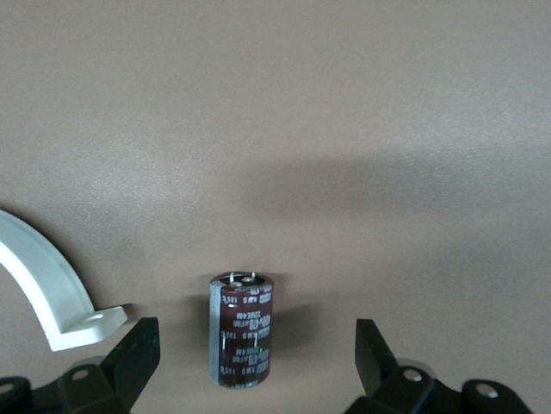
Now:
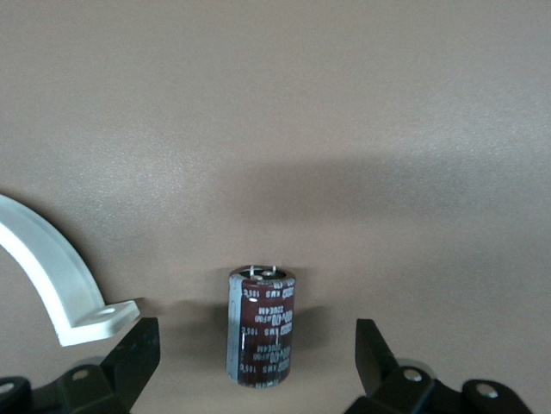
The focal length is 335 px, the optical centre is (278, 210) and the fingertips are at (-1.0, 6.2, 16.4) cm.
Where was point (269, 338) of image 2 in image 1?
[247, 341]
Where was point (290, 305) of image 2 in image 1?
[267, 310]
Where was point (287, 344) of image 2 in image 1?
[266, 347]
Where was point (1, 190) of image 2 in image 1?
out of view
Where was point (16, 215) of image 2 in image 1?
[8, 226]
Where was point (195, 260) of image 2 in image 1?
[180, 267]
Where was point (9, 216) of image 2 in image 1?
[1, 227]
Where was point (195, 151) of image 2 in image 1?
[177, 163]
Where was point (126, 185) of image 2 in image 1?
[113, 197]
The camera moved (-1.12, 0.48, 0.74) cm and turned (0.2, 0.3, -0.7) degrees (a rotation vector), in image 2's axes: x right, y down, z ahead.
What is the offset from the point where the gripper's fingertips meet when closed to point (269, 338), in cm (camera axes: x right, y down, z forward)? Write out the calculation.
In image 1: (247, 341)
Lens distortion: small
Without the rotation = (247, 341) rotated by (-0.2, -0.3, 0.7) degrees = (244, 342)
Disparity in x = 244 − 269 = -25 px
Pixels from centre = 244 − 278 = -34 px
Depth = (focal length × move right − pixels from centre × move ahead) / disparity = (335 × (-1.12) − (-34) × 0.74) / (-25) = (-375.2 − (-25.16)) / (-25) = -350.04 / (-25) = 14.0 cm
Right of the camera = (x − centre x) × depth / focal length = (269 − 278) × 14.0 / 335 = -0.4 cm
Down from the camera = (y − centre y) × depth / focal length = (338 − 210) × 14.0 / 335 = 5.3 cm
Offset = (right, down, depth) − fingertips = (-0.4, 5.3, 14.0) − (-1.0, 6.2, 16.4) = (0.6, -0.9, -2.4) cm
Would the fingertips close on that exact spot? maybe
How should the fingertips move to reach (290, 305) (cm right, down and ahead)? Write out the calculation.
In image 1: (267, 310)
Lens distortion: small
Without the rotation = (267, 310) rotated by (-0.2, -0.3, 0.7) degrees = (264, 311)
Disparity in x = 264 − 290 = -26 px
Pixels from centre = 264 − 278 = -14 px
Depth = (focal length × move right − pixels from centre × move ahead) / disparity = (335 × (-1.12) − (-14) × 0.74) / (-26) = (-375.2 − (-10.36)) / (-26) = -364.84 / (-26) = 14.0 cm
Right of the camera = (x − centre x) × depth / focal length = (290 − 278) × 14.0 / 335 = 0.5 cm
Down from the camera = (y − centre y) × depth / focal length = (305 − 210) × 14.0 / 335 = 4.0 cm
Offset = (right, down, depth) − fingertips = (0.5, 4.0, 14.0) − (-1.0, 6.2, 16.4) = (1.5, -2.2, -2.4) cm
Would the fingertips close on that exact spot? no
